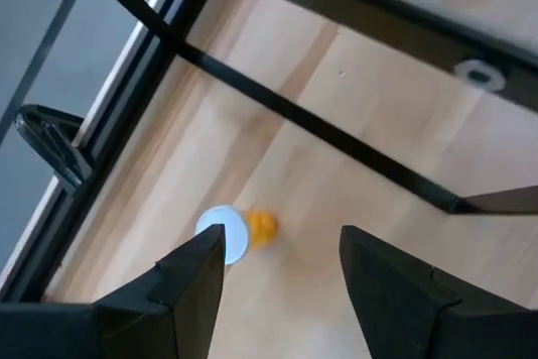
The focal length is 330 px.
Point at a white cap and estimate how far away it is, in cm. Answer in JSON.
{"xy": [222, 215], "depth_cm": 14.7}
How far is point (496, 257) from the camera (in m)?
0.171
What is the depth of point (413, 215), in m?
0.184
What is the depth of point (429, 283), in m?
0.067
